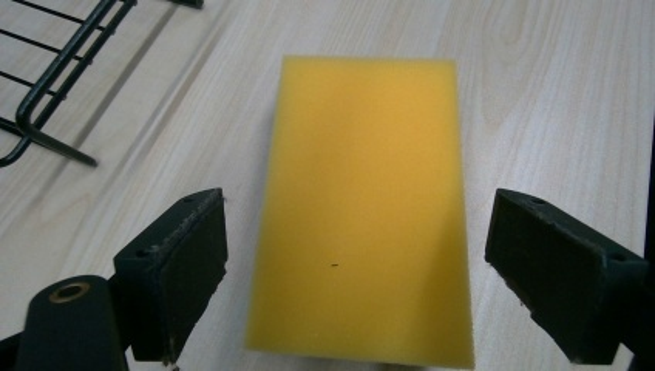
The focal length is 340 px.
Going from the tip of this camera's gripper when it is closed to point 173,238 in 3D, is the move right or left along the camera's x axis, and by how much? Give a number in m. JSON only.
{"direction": "left", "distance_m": 0.042}

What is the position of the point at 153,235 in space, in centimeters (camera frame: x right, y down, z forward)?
(-3.7, 1.1, 7.1)

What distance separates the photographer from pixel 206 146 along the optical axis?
0.161 metres

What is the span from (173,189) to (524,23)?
0.649ft

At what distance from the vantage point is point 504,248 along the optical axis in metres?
0.089

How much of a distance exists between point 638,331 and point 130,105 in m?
0.204

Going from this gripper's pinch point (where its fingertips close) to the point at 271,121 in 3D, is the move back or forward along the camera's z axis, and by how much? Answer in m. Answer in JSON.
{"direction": "forward", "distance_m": 0.051}

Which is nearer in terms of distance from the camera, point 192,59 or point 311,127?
point 311,127

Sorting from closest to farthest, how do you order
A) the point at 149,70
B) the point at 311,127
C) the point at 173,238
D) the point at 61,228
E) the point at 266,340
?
the point at 173,238 < the point at 266,340 < the point at 311,127 < the point at 61,228 < the point at 149,70

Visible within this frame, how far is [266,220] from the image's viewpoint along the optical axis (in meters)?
0.113

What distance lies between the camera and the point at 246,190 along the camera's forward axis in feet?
0.502

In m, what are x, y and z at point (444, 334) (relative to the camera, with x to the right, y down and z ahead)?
(0.035, 0.044, 0.099)

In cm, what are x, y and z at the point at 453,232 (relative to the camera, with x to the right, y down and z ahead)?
(4.1, 1.5, 10.9)

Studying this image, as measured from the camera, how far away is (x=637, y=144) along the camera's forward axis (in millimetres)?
152

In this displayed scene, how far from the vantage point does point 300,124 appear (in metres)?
0.124

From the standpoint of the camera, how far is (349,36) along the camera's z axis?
179 mm

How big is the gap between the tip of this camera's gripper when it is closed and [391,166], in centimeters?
1.9

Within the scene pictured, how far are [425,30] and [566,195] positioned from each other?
10.7 centimetres

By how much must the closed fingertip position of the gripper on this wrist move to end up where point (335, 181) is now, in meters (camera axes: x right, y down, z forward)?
(-0.007, -0.009, 0.002)

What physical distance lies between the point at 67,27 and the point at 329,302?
21.5cm

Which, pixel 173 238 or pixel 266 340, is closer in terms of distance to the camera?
pixel 173 238

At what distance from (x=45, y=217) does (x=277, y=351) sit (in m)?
0.132

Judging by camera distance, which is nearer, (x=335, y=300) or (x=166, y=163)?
(x=335, y=300)

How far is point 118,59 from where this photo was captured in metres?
0.181

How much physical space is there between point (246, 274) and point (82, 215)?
0.271ft

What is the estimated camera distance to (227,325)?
0.442ft

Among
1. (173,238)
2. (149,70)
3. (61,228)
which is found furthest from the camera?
(149,70)
